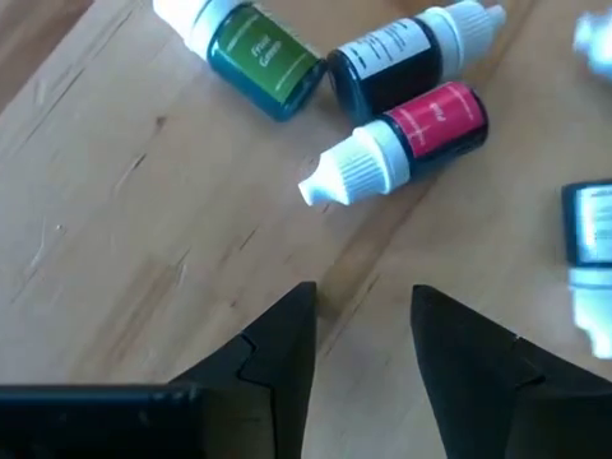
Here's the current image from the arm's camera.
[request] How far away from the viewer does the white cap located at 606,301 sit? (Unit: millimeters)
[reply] About 110 millimeters.
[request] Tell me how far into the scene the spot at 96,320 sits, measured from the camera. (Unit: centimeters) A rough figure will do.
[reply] About 11 centimeters.
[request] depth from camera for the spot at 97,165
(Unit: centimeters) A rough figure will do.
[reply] About 11 centimeters.
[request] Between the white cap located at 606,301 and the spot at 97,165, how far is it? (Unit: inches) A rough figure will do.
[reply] About 6 inches.
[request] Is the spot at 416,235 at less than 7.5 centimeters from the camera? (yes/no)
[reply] No.
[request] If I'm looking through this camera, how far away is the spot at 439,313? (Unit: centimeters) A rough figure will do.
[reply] About 9 centimeters.
